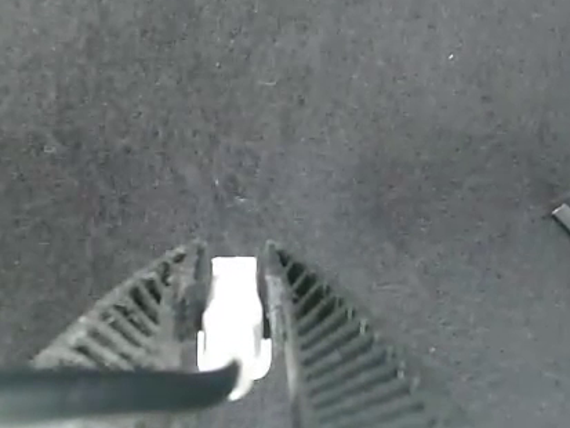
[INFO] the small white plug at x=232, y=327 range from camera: 12 cm.
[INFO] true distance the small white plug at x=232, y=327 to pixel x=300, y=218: 7 cm.
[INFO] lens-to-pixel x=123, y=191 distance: 18 cm.
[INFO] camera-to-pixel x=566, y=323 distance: 19 cm.
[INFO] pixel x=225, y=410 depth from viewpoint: 19 cm.
